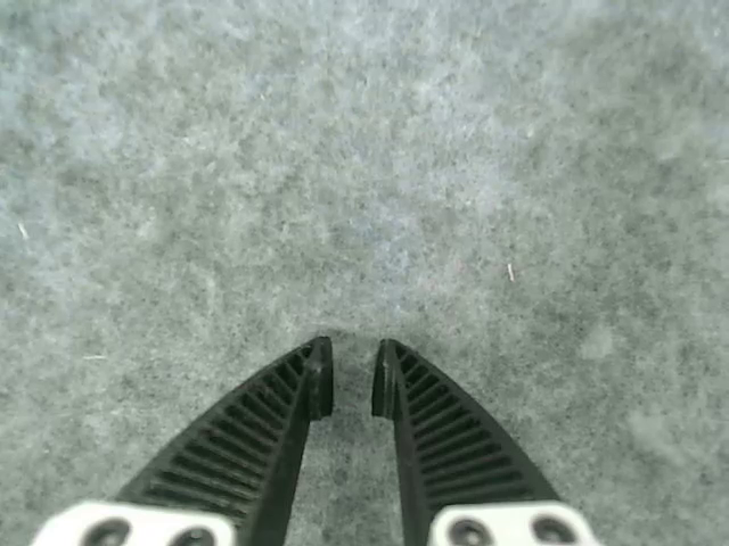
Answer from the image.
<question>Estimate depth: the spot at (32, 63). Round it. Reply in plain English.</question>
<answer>Roughly 11 cm from the viewpoint.</answer>
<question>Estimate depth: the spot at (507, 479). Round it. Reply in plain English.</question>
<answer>Roughly 8 cm from the viewpoint.</answer>
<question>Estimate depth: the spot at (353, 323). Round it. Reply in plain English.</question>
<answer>Roughly 12 cm from the viewpoint.</answer>
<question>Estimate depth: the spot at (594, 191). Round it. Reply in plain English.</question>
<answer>Roughly 13 cm from the viewpoint.</answer>
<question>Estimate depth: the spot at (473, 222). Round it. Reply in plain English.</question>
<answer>Roughly 13 cm from the viewpoint.</answer>
